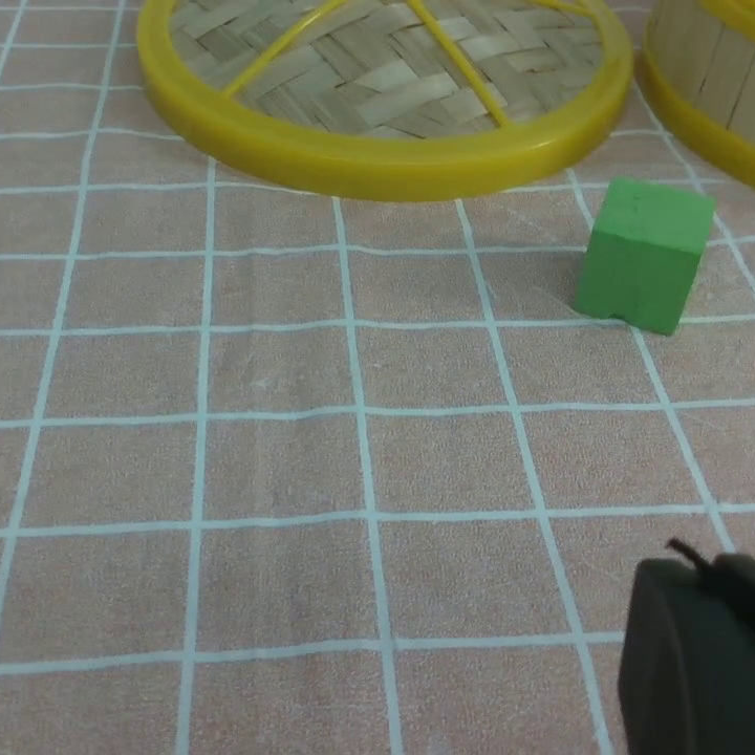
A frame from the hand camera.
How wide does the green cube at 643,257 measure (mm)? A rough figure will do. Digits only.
34
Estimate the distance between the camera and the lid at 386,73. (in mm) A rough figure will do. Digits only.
376
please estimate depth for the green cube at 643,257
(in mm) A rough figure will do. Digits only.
297
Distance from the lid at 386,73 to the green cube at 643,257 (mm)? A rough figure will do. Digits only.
137
